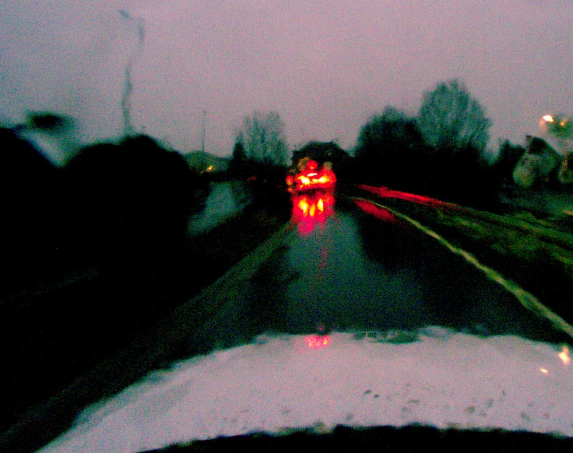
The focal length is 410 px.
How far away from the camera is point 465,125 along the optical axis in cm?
2098

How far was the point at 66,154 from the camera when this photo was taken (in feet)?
60.4

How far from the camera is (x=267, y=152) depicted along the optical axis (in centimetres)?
1438

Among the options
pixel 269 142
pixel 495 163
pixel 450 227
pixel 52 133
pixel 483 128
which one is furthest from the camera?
pixel 495 163

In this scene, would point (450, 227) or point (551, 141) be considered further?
point (450, 227)

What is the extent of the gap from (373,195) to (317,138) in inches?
1420

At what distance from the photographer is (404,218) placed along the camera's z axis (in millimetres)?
14273

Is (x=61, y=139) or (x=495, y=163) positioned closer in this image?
(x=61, y=139)

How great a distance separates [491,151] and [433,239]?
1417cm

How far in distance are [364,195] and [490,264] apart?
20.9 m

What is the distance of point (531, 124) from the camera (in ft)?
19.9

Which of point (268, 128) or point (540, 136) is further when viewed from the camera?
point (268, 128)

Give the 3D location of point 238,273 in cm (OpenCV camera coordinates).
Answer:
(-65, 68, 664)

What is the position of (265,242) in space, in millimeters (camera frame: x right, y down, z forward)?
(-371, 324, 9103)

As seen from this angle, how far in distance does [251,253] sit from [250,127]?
23.3 ft

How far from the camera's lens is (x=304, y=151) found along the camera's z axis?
6166 centimetres

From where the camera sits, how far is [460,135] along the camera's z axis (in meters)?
21.0

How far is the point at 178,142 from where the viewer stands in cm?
623

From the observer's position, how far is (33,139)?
1689cm

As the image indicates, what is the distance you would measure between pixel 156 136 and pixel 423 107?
18811 millimetres

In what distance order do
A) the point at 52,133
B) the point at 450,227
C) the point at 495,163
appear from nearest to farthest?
the point at 450,227 < the point at 52,133 < the point at 495,163

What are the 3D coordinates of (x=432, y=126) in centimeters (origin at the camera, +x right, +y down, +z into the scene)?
(791, -531, 2115)

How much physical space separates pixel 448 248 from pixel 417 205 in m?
10.6
